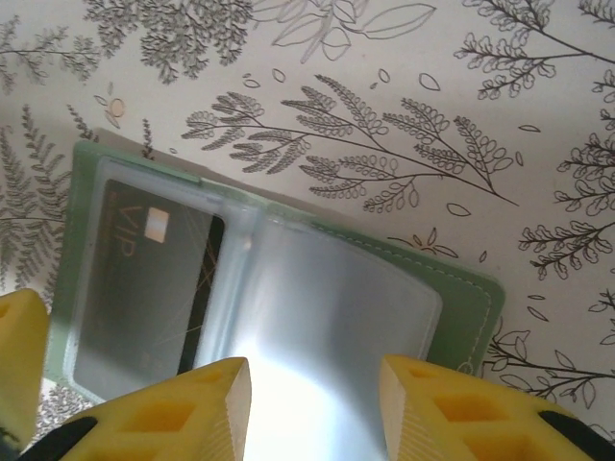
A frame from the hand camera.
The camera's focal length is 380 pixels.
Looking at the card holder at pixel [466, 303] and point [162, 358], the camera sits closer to the card holder at pixel [466, 303].
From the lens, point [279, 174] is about 0.124 m away.
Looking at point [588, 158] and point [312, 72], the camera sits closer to point [588, 158].
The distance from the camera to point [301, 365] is 0.122 m.
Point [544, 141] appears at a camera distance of 0.096 m.
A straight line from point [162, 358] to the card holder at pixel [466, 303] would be 0.105 m long.
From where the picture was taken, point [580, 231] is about 0.094 m away.
